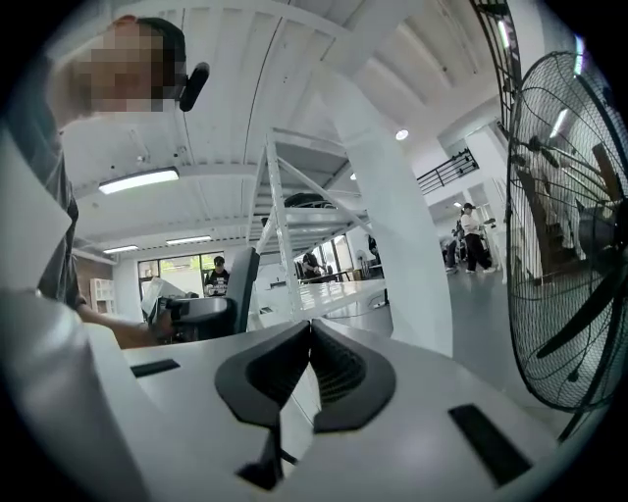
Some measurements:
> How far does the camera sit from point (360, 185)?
approximately 74cm
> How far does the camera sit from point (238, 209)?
approximately 335cm
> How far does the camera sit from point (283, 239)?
approximately 52cm
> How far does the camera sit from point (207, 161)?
approximately 168cm
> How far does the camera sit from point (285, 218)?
approximately 54cm
